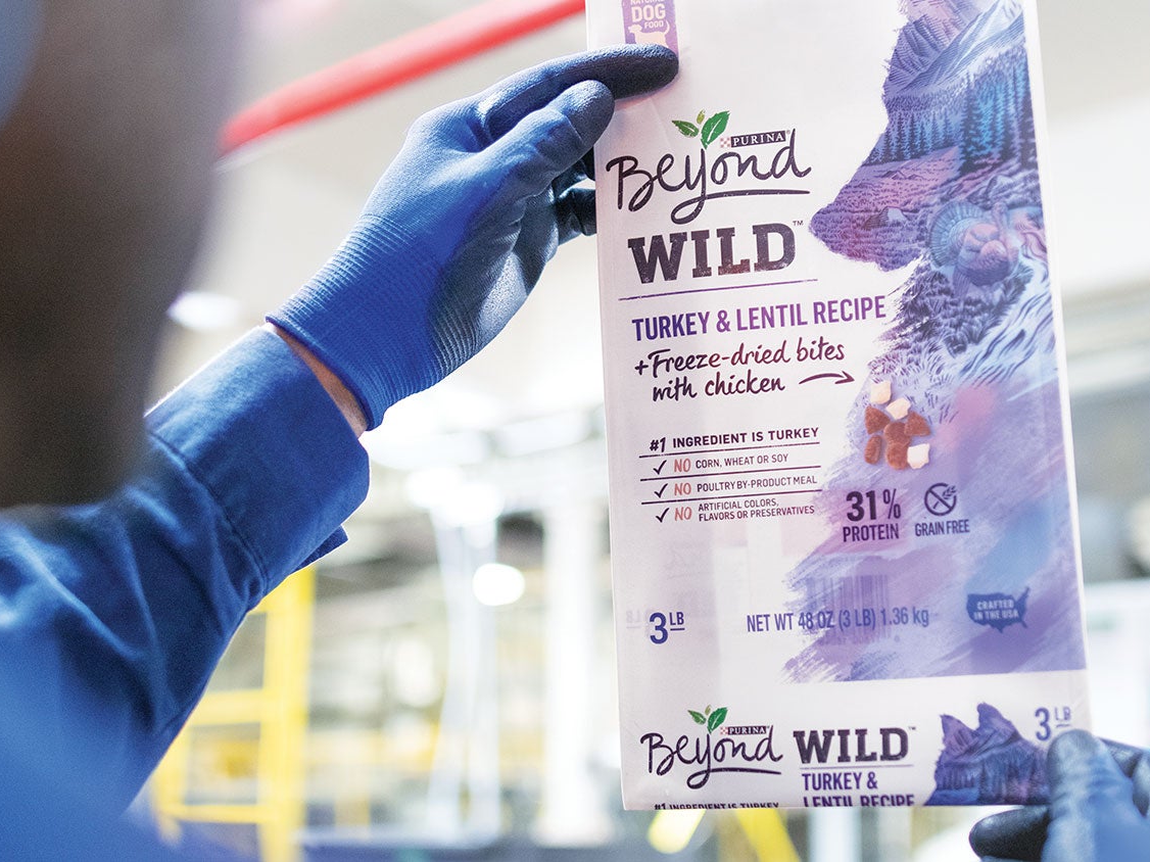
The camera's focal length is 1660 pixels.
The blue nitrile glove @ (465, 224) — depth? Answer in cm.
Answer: Around 68.5 centimeters.
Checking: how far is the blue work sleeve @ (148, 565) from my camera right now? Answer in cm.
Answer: The blue work sleeve @ (148, 565) sits about 64.3 centimeters away.
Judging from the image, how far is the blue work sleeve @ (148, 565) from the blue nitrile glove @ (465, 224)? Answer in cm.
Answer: roughly 18.6 centimeters
